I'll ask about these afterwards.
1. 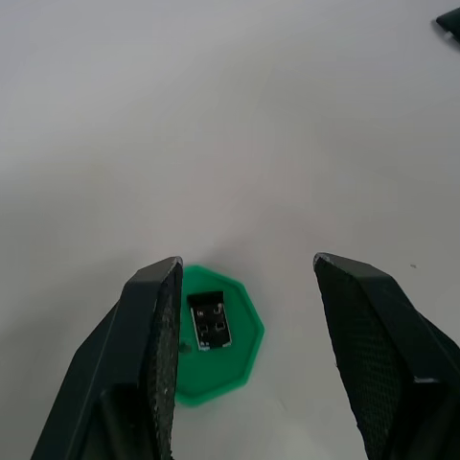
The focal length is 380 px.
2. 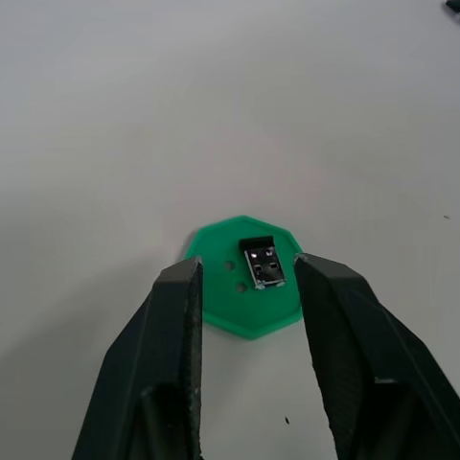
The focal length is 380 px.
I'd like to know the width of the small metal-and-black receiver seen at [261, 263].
Just about 0.5 inches.

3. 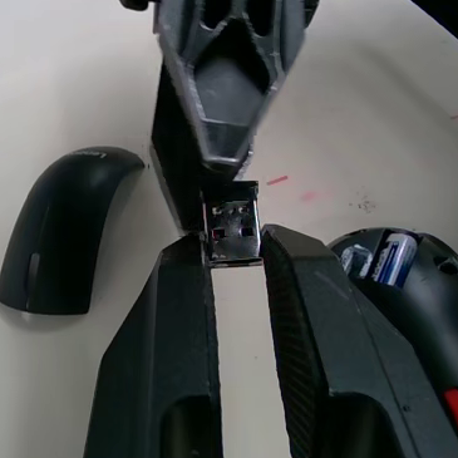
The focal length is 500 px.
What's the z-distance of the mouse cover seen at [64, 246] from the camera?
Its depth is about 9.9 inches.

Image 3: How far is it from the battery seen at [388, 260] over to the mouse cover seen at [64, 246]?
Close to 6.0 inches.

